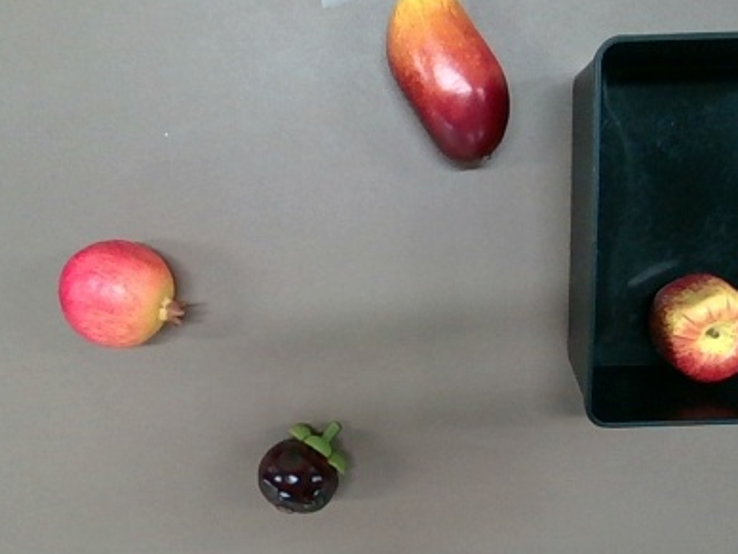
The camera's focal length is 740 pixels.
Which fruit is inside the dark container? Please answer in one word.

Apple

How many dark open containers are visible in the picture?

One container

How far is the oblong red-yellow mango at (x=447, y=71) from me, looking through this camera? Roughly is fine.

47 cm

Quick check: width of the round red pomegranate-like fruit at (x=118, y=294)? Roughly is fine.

8 cm

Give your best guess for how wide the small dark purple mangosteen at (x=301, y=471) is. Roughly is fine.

6 cm

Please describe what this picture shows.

The picture shows a mango, a pomegranate and a mangosteen lying on a plain greyish-brown surface, beside a dark open container that holds a red and yellow apple.

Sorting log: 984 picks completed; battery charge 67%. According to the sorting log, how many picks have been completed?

984 picks

